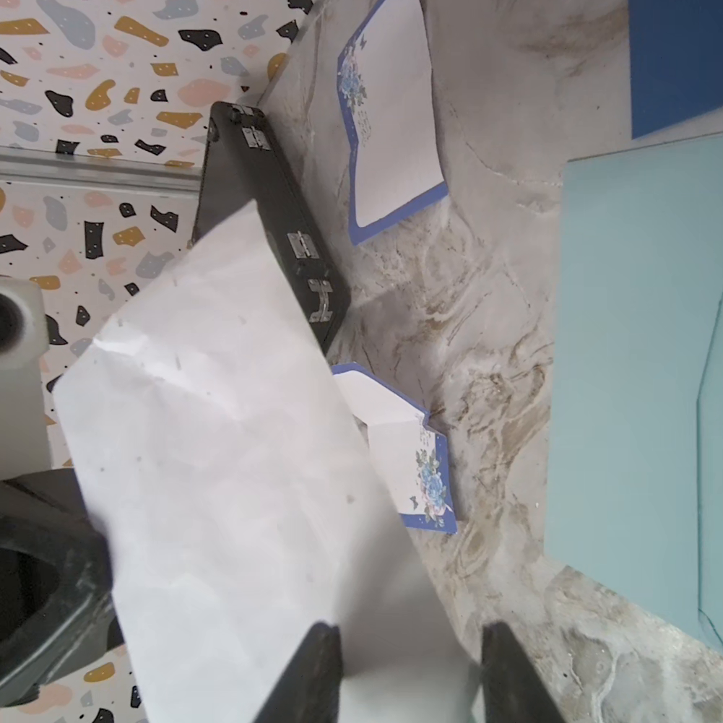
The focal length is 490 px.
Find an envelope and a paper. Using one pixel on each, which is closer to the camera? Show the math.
Envelope: pixel (674, 368), depth ~ 23.5 cm
Paper: pixel (236, 495), depth ~ 10.9 cm
Depths: 10.9 < 23.5
Closer to the camera: paper
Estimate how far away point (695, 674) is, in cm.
24.3
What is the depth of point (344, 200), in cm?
46.7
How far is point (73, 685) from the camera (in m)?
0.636
